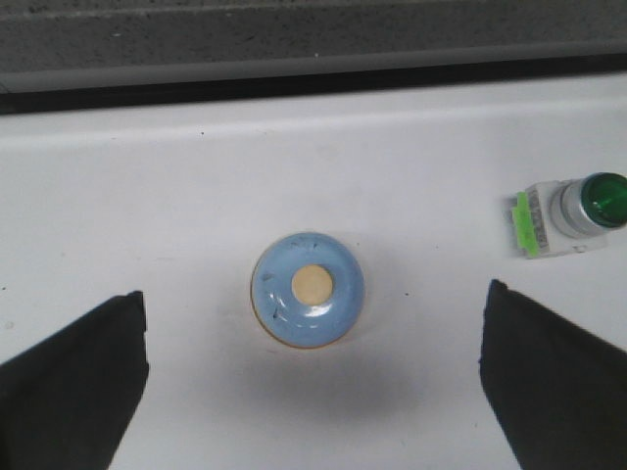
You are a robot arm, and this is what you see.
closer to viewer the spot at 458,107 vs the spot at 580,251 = the spot at 580,251
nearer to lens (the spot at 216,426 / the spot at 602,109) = the spot at 216,426
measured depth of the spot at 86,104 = 283 millimetres
